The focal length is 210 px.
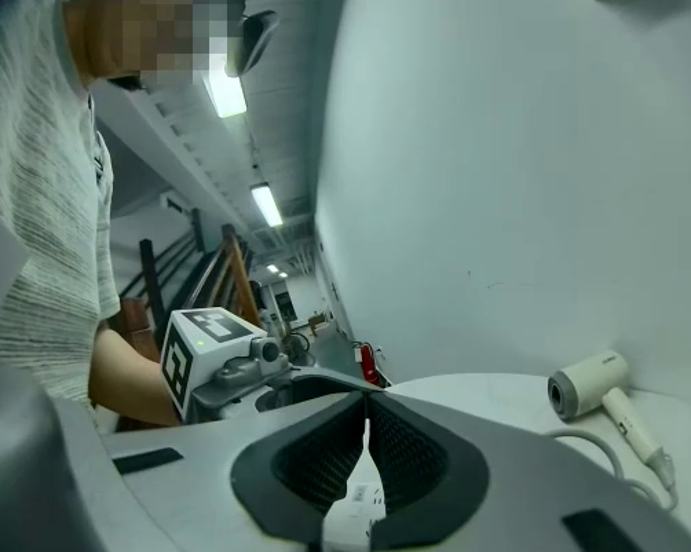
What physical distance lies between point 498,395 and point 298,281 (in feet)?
14.50

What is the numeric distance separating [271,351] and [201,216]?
190.76 inches

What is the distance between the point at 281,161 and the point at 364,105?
1.72m

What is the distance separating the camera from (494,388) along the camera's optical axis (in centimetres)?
30.9

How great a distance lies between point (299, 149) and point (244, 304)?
1919 mm

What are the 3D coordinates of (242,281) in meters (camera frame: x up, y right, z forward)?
(-0.062, -1.294, 2.512)

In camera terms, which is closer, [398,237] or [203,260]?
[398,237]

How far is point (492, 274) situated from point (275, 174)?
2.56 meters

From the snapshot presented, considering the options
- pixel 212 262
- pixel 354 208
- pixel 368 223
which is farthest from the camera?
pixel 212 262

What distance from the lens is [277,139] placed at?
1798mm

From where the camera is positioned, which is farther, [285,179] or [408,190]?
[285,179]

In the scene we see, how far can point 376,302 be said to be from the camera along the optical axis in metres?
1.37

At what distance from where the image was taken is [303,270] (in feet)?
14.37

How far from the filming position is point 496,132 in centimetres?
27.9

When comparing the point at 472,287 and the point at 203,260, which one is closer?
the point at 472,287

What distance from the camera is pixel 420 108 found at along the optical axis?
44.2 cm

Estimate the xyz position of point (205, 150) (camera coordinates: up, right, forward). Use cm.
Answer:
(114.3, -129.9, 158.8)

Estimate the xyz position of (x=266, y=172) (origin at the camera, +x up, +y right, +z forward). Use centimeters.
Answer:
(119.2, -93.2, 223.5)

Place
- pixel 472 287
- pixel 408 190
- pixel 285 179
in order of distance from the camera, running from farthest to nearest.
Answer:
pixel 285 179, pixel 408 190, pixel 472 287

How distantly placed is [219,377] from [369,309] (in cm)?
148.7

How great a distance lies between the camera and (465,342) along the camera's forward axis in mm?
542

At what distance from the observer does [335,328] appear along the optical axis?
4.29 meters

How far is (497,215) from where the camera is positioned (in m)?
0.34
